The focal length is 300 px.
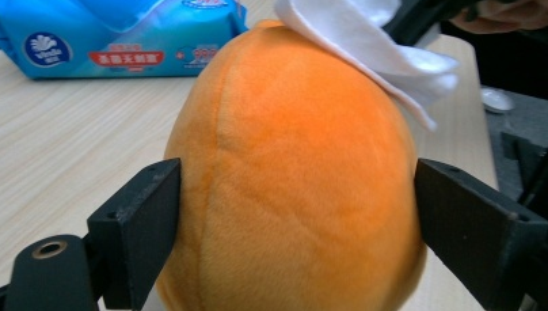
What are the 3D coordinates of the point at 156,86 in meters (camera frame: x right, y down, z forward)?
(-0.109, -0.064, 0.271)

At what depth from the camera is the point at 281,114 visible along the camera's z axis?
7.8 cm

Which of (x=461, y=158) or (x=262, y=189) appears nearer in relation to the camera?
(x=262, y=189)

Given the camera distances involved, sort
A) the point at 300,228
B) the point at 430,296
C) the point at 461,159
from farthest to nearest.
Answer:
the point at 461,159 → the point at 430,296 → the point at 300,228

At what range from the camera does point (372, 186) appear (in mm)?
80

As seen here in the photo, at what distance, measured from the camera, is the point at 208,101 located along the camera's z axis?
3.32 inches

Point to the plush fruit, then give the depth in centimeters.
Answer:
(296, 181), 7.6 centimeters

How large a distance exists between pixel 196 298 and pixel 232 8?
0.810 ft

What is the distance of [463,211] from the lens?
0.08m

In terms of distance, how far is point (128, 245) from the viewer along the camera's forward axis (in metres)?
0.06

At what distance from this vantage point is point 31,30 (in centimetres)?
22.9

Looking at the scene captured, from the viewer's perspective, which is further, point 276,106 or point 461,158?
point 461,158

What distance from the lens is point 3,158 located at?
0.663 ft

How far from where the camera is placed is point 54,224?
6.79 inches

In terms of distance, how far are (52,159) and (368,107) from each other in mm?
220

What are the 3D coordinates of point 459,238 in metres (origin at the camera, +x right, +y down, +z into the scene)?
(0.049, 0.022, 0.077)

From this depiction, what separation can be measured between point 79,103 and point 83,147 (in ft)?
0.18
